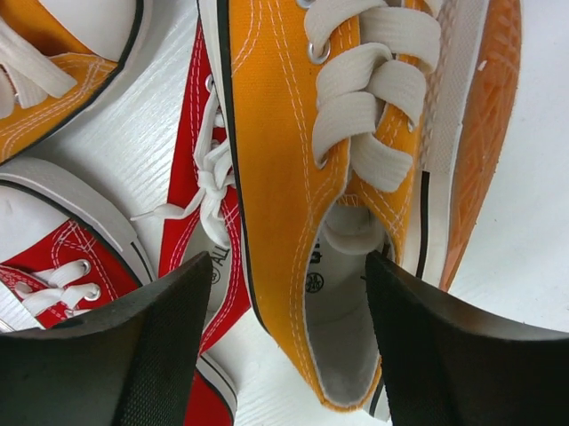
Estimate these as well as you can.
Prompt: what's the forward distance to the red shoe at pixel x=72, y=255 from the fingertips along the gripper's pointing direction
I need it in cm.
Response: ~2.9 centimeters

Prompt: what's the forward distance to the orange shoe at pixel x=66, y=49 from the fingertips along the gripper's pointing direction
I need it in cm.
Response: ~7.6 centimeters

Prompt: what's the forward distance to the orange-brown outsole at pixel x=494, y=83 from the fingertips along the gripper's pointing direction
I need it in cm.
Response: ~5.1 centimeters

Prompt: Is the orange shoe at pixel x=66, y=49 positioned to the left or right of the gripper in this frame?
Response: left

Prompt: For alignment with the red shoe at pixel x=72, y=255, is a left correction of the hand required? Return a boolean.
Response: true

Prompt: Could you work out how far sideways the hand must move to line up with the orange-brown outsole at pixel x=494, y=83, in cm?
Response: right: 8.6 centimeters

